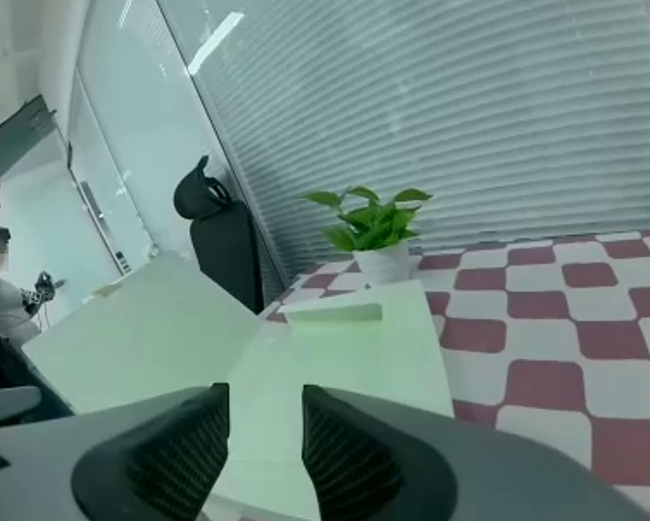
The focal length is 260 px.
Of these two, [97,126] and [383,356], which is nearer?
[383,356]

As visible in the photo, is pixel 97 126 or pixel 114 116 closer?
pixel 114 116

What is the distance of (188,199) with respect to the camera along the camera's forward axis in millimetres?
786

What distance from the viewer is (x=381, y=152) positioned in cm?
57.4

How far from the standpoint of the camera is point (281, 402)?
300 mm

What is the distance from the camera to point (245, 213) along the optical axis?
0.649m

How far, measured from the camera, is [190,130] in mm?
815

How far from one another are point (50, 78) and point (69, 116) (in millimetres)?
538

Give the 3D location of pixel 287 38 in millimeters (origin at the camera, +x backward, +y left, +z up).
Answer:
(-517, 63, 540)

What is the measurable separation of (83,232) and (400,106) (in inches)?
147.00

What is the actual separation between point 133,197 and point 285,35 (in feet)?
4.721

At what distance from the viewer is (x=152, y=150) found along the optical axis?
100.4cm

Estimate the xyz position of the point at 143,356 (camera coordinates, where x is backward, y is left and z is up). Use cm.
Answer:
(-26.7, 22.4, -12.7)

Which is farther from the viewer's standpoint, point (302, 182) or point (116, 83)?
point (116, 83)

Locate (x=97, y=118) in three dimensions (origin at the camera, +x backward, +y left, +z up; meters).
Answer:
(-1.173, 1.467, 0.989)

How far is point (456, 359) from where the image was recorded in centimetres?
31.0

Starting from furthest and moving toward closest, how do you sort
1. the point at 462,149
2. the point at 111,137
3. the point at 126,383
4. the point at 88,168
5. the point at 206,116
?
1. the point at 88,168
2. the point at 111,137
3. the point at 206,116
4. the point at 462,149
5. the point at 126,383

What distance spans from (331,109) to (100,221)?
343.8 centimetres

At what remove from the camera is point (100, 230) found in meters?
2.527

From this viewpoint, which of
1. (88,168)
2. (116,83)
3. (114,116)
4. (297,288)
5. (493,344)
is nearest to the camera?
(493,344)

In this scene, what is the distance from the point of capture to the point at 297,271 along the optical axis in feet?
2.995

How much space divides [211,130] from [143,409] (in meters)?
0.903

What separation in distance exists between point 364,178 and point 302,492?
60.7 centimetres
